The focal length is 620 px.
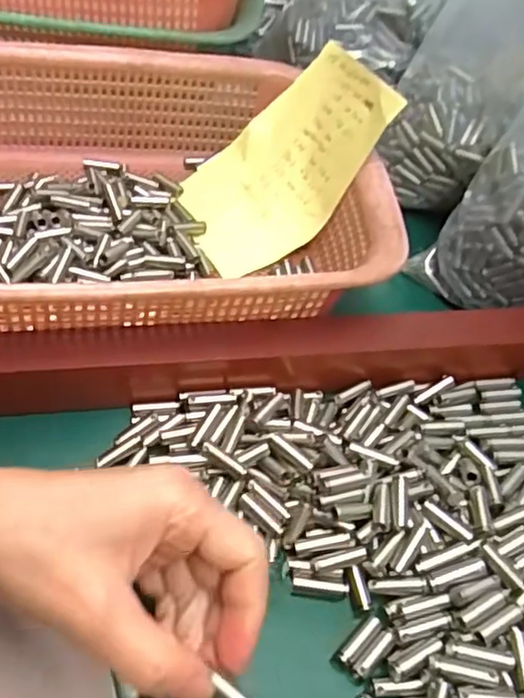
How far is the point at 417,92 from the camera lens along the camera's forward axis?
0.436 metres

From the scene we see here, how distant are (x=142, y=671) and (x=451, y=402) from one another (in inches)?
9.06

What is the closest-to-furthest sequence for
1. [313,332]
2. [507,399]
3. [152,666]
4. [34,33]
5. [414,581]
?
[152,666] < [414,581] < [313,332] < [507,399] < [34,33]

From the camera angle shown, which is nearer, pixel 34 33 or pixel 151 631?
pixel 151 631

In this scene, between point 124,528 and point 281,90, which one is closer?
point 124,528

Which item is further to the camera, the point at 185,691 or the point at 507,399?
the point at 507,399

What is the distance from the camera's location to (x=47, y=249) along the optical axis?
34.3 centimetres

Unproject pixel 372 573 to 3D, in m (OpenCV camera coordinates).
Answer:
(0.049, 0.102, 0.284)

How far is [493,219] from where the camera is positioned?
373mm

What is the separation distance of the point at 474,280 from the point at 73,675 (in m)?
0.307

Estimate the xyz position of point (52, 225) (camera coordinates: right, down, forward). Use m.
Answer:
(-0.124, -0.073, 0.359)

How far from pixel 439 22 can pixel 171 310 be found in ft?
0.981

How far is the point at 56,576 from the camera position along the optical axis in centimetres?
18.5

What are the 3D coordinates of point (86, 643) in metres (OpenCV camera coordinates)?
(-0.055, 0.091, 0.186)

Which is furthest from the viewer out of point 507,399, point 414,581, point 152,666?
point 507,399

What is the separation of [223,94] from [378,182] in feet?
0.471

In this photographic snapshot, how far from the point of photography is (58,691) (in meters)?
0.233

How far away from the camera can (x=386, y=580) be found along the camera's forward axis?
11.11 inches

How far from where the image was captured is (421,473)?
30.8cm

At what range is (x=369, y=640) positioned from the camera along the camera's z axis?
266mm

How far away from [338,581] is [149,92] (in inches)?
13.18

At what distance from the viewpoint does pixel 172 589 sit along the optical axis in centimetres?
23.1

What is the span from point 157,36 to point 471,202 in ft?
0.769
